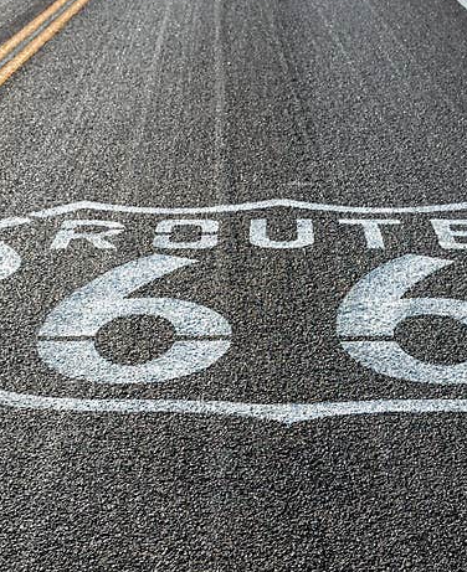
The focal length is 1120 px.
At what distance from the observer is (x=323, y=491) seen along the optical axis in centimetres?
342

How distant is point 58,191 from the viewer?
600cm

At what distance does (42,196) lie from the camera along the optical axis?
19.5 ft

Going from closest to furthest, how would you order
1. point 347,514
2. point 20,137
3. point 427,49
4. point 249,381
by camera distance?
1. point 347,514
2. point 249,381
3. point 20,137
4. point 427,49

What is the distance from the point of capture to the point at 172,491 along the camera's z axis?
136 inches

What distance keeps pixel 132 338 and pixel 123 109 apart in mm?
3393

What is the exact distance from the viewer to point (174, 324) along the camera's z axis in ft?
14.7

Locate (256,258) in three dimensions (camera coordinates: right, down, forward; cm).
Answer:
(10, -12, 504)

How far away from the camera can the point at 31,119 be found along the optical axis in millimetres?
7272

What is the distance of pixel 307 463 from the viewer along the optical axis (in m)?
3.56

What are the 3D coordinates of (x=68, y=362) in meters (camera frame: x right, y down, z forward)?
(-0.60, 0.28, 4.20)

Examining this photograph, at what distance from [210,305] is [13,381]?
907 millimetres

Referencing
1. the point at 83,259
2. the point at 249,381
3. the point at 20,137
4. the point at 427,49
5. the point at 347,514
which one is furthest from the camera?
the point at 427,49

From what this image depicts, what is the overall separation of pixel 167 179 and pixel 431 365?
8.09 ft

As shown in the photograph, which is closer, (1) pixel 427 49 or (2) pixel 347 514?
(2) pixel 347 514

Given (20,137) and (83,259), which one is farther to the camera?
(20,137)

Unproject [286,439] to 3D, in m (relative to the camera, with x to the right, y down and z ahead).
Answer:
(0.17, 0.49, 3.68)

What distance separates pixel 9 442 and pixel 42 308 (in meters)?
0.99

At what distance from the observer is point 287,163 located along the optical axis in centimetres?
635

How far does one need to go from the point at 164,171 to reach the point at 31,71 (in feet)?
8.99

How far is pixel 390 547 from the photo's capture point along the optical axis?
318 cm

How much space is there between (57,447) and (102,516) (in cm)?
41

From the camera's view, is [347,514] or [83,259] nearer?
[347,514]
